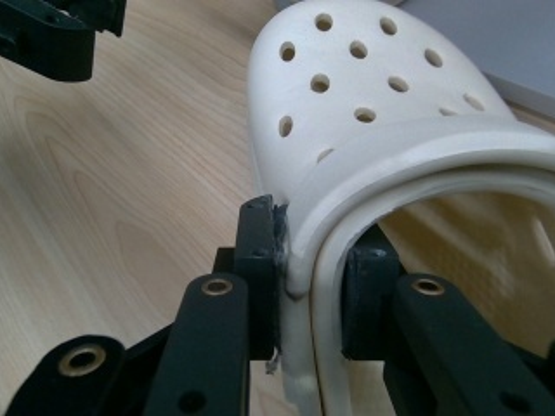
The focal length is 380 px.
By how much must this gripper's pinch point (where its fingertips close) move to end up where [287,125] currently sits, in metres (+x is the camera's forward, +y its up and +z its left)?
(0.002, 0.031, 0.004)

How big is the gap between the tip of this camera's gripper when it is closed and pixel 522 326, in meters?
0.093

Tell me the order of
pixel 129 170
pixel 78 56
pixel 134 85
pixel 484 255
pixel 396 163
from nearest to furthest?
pixel 396 163 < pixel 78 56 < pixel 484 255 < pixel 129 170 < pixel 134 85

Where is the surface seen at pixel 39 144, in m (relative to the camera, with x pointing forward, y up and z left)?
(0.272, 0.047, 0.176)

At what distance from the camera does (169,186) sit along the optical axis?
0.225 meters

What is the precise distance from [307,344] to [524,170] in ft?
0.181

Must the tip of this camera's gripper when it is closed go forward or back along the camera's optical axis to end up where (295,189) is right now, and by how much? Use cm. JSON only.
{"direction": "back", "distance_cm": 2.2}

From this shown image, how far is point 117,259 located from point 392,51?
17.7 cm

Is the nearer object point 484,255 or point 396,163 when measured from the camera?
point 396,163

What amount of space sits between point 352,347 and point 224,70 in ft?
0.715

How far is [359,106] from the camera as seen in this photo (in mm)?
101

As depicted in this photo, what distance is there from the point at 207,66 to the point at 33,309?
187mm

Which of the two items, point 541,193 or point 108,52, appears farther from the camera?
point 108,52

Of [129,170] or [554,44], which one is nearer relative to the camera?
[554,44]

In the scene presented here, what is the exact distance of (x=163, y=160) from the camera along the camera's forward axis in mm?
234

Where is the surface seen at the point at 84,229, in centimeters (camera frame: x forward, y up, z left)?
(22.9, -1.3, 11.9)

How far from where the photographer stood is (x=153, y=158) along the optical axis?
0.237 meters

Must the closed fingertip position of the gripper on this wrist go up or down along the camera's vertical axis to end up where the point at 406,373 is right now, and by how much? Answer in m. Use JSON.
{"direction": "down", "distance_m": 0.024}

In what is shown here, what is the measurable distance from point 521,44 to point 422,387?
0.637 ft

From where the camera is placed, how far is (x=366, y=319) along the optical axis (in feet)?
0.250

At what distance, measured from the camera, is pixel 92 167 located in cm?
24.8

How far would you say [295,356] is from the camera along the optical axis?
8.2 centimetres

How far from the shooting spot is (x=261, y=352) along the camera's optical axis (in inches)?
3.07

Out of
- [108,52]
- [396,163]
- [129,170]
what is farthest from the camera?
[108,52]

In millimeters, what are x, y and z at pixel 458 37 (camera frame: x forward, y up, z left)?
(202, 91, -97)

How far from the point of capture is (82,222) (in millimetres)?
231

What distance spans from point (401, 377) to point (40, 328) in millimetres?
212
